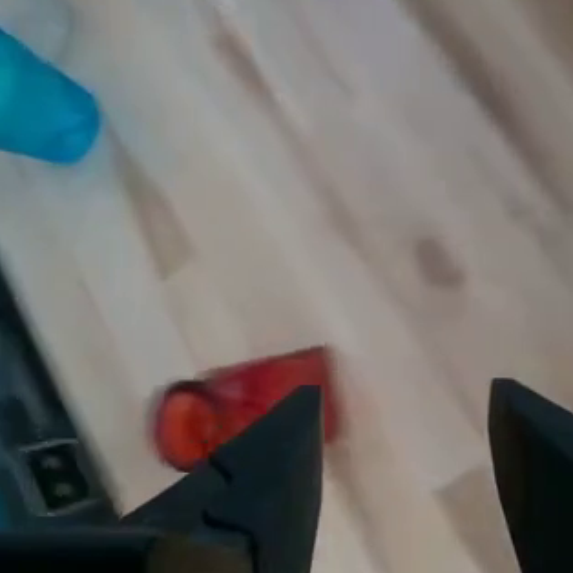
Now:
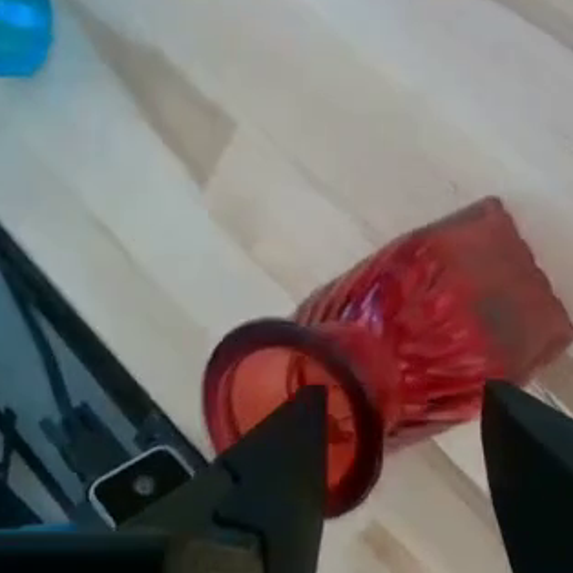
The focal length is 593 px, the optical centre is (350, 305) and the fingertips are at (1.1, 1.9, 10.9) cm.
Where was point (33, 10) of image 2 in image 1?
[82, 119]
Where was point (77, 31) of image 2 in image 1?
[107, 152]
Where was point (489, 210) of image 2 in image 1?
[313, 355]
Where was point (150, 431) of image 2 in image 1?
[56, 427]
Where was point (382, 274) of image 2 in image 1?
[249, 374]
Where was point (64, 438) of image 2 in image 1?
[0, 416]
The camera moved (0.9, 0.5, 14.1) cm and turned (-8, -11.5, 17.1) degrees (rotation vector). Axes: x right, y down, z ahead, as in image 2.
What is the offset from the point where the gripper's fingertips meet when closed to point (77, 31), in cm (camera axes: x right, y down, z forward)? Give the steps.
Match in image 1: (107, 152)
Lens distortion: small
With the camera's turn undone = (107, 152) rotated by (8, 11.5, -17.1) degrees = (185, 135)
Shift in x = 185 - 77 = 108 px
Pixels from centre = 185 - 350 = -165 px
Depth = (focal length * move right - pixels from centre * move ahead) / shift = (593 * 0.9 - (-165) * 14.1) / 108 = (533.7 - (-2326.5)) / 108 = 2860.2 / 108 = 26.5 cm
Right of the camera ≈ -12.4 cm
Down from the camera ≈ -12.4 cm
Offset = (right, down, depth) - fingertips = (-12.4, -12.4, 26.5) - (1.1, 1.9, 10.9) = (-13.5, -14.3, 15.6) cm
Is that point where the fingertips would close? no
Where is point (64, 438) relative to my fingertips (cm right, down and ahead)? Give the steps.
Match in image 1: (0, 416)
Lens distortion: small
With the camera's turn undone = (0, 416) rotated by (8, 11.5, -17.1) degrees = (180, 398)
Shift in x = 180 - 64 = 116 px
Pixels from centre = 180 - 350 = -170 px
Depth = (focal length * move right - pixels from centre * move ahead) / shift = (593 * 0.9 - (-170) * 14.1) / 116 = (533.7 - (-2397)) / 116 = 2930.7 / 116 = 25.3 cm
Right of the camera = (x - centre x) * depth / focal length = (64 - 350) * 25.3 / 593 = -12.2 cm
Down from the camera = (y - centre y) * depth / focal length = (438 - 305) * 25.3 / 593 = 5.7 cm
Offset = (right, down, depth) - fingertips = (-12.2, 5.7, 25.3) - (1.1, 1.9, 10.9) = (-13.3, 3.8, 14.4) cm
Is that point where the fingertips would close? no
